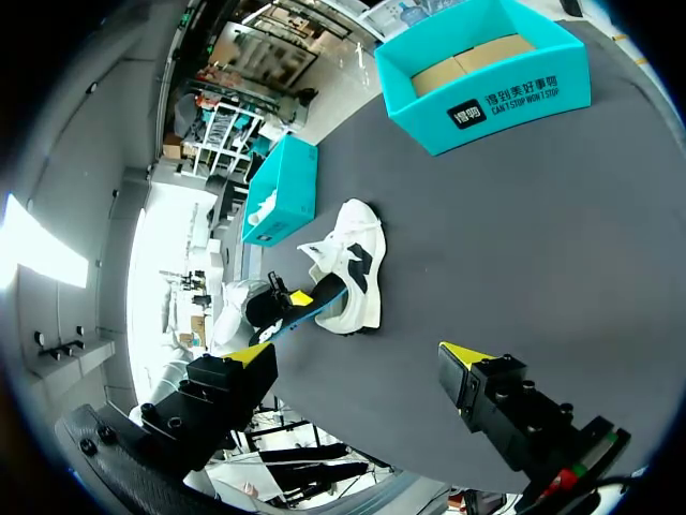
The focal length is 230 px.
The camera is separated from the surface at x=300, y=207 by 66 centimetres.
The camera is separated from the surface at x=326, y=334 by 58 centimetres.
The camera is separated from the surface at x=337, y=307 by 43 centimetres.
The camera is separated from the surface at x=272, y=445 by 262 centimetres.
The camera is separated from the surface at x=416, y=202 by 42 centimetres.
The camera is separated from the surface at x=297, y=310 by 39 centimetres.
